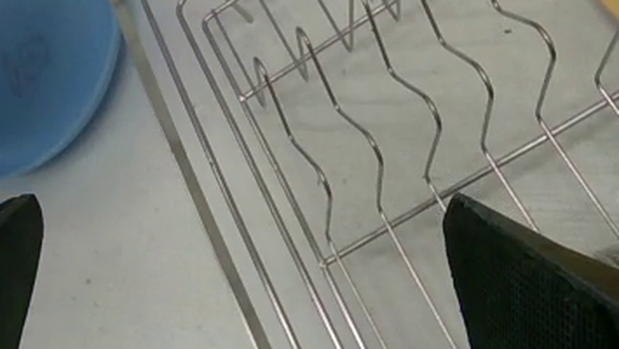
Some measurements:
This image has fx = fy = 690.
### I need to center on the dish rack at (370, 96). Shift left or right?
right

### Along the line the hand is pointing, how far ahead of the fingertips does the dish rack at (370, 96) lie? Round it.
7 inches

